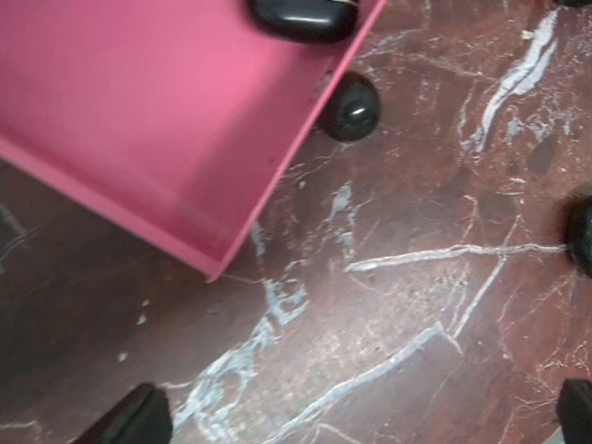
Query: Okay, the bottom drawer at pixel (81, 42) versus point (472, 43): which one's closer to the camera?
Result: Pretty sure it's the bottom drawer at pixel (81, 42).
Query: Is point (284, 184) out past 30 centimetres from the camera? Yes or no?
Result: No.
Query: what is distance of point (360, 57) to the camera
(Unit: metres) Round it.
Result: It's 0.21 metres away.
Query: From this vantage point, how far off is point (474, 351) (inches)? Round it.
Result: Roughly 9 inches from the viewpoint.
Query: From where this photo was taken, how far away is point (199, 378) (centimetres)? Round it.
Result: I'd estimate 20 centimetres.
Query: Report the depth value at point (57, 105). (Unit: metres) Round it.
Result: Roughly 0.18 metres.
